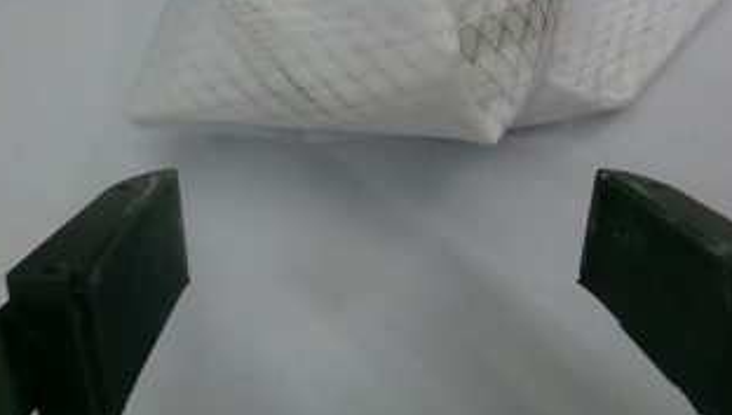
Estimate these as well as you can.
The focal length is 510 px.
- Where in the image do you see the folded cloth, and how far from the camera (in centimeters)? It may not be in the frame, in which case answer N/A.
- (x=411, y=15), 12 centimeters
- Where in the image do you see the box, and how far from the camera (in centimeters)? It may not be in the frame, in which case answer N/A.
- N/A
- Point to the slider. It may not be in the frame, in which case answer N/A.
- N/A
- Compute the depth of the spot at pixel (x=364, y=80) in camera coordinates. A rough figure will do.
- ~12 centimeters.
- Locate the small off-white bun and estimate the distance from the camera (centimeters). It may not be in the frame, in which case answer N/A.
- N/A
